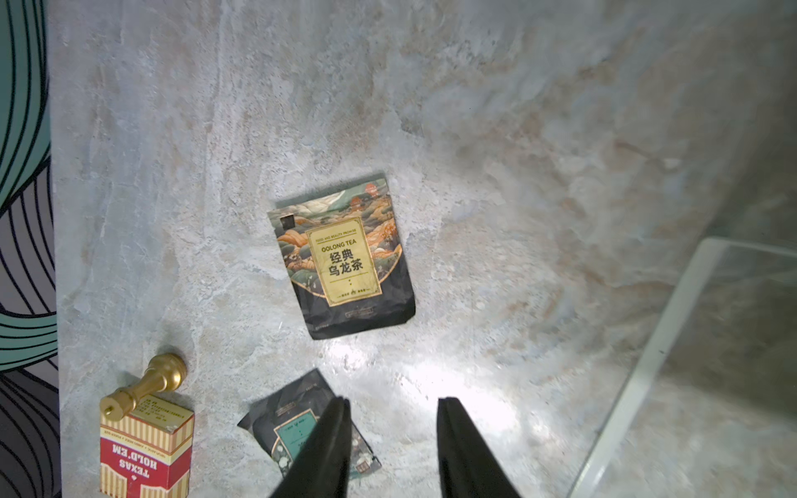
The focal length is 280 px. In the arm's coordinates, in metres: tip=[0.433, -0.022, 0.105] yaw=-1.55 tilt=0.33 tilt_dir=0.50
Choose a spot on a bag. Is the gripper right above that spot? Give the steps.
Bag: pixel (336, 232)
Spot straight below the gripper: (415, 309)
Offset right in the image ≈ -0.050 m
Offset up in the image ≈ 0.047 m
Image right, in the arm's axes = (cos(yaw), sin(yaw)) = (cos(-1.55), sin(-1.55)) = (0.021, -1.000)
Image up, in the arm's axes = (-sin(yaw), cos(yaw)) = (1.000, 0.021)
Move = offset right × image right + offset up × image up = -0.050 × (0.021, -1.000) + 0.047 × (1.000, 0.021) = (0.046, 0.051) m
Goal = tip + move = (0.433, -0.022) + (0.046, 0.051) = (0.479, 0.029) m
Length of the move = √(0.046² + 0.051²) = 0.069 m
Lined up (within 0.02 m)? 0.069 ≥ 0.02, so no
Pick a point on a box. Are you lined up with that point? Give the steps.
Box: pixel (145, 443)
Spot straight below the gripper: (415, 309)
Offset right in the image ≈ -0.212 m
Offset up in the image ≈ -0.111 m
Image right, in the arm's axes = (cos(yaw), sin(yaw)) = (cos(-1.55), sin(-1.55)) = (0.021, -1.000)
Image up, in the arm's axes = (-sin(yaw), cos(yaw)) = (1.000, 0.021)
Move = offset right × image right + offset up × image up = -0.212 × (0.021, -1.000) + (-0.111) × (1.000, 0.021) = (-0.115, 0.210) m
Goal = tip + move = (0.433, -0.022) + (-0.115, 0.210) = (0.318, 0.188) m
Length of the move = √((-0.115)² + 0.210²) = 0.239 m
Lined up (within 0.02 m)? 0.239 ≥ 0.02, so no
